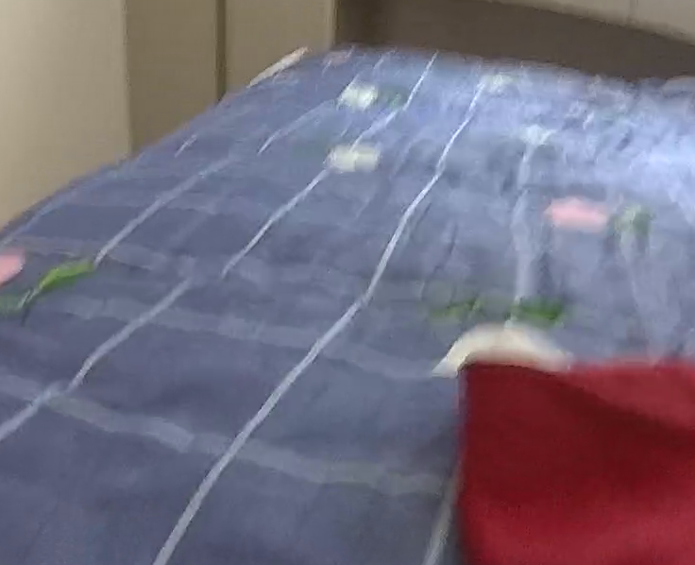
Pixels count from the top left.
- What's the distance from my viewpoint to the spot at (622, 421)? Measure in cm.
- Roughly 19.8 centimeters from the viewpoint.
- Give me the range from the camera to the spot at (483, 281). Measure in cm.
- Roughly 32.5 centimeters from the viewpoint.
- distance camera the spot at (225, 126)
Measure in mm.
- It's 585 millimeters away.
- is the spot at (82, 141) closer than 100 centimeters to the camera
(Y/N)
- N
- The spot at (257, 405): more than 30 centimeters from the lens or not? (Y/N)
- N
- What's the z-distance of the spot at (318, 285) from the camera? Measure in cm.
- Roughly 30.4 centimeters.
